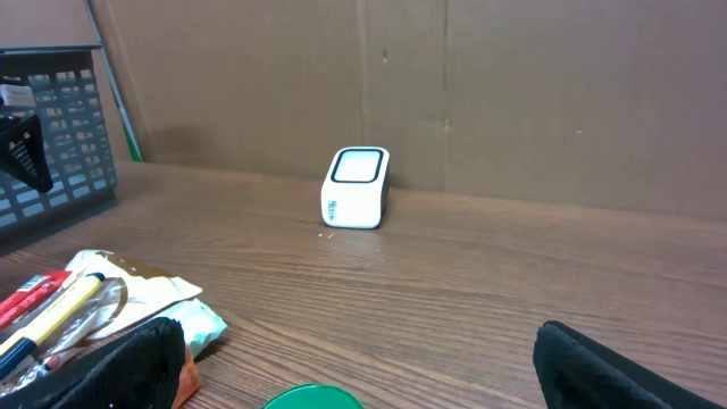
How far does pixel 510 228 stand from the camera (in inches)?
20.14

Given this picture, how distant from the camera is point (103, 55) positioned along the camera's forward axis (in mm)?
930

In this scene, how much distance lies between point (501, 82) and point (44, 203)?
725 millimetres

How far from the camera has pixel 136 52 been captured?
2.823 feet

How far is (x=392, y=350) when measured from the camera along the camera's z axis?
330 millimetres

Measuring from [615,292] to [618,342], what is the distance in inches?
2.93

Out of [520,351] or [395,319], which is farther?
[395,319]

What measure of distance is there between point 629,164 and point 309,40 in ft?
1.757

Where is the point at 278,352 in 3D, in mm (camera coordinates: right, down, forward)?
(-75, 138, 338)

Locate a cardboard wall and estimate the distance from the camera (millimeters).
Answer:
(511,91), 534 millimeters

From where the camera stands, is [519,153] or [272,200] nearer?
[519,153]

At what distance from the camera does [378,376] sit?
12.03 inches

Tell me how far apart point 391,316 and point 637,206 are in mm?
412

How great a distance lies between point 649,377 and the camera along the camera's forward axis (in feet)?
0.209

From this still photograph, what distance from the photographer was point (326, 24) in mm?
617

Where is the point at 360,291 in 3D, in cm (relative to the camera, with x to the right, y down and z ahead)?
(0.1, 9.8, 41.1)

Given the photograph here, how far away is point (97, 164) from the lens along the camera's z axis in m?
0.642

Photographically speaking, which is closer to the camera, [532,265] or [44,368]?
[44,368]
